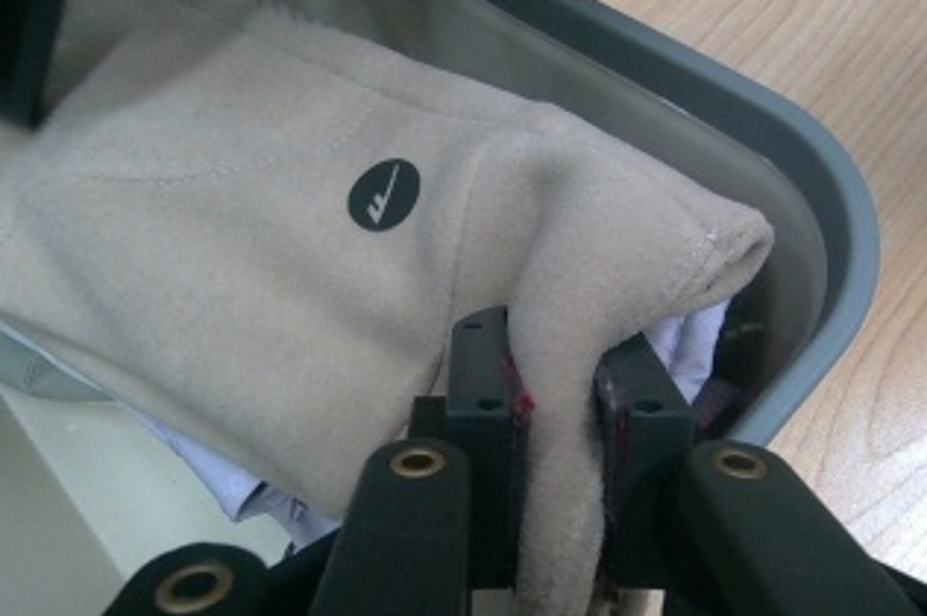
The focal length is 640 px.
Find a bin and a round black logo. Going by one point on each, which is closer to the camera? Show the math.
Bin: pixel (51, 482), depth ≈ 20.6 cm
Round black logo: pixel (382, 195), depth ≈ 14.3 cm
Depths: 14.3 < 20.6
Answer: round black logo
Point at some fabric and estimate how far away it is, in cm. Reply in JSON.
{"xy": [277, 198], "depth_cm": 15.2}
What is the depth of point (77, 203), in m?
0.162
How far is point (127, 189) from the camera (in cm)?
16.1
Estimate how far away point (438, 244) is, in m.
0.129
